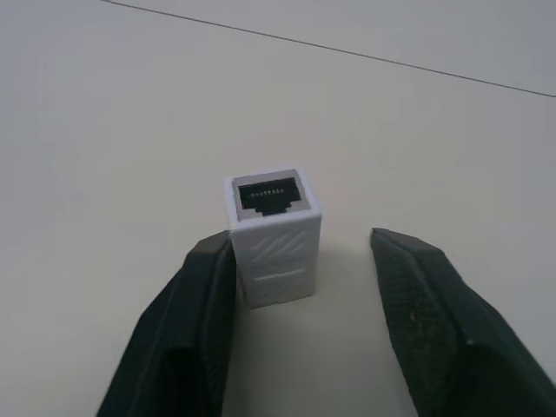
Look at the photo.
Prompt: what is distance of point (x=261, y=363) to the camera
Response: around 84 mm

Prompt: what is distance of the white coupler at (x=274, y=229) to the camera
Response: around 78 mm

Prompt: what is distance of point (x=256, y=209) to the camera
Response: around 82 mm

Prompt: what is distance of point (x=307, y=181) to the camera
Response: around 85 mm

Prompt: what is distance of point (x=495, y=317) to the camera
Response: around 62 mm

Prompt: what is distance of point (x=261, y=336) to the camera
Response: around 88 mm

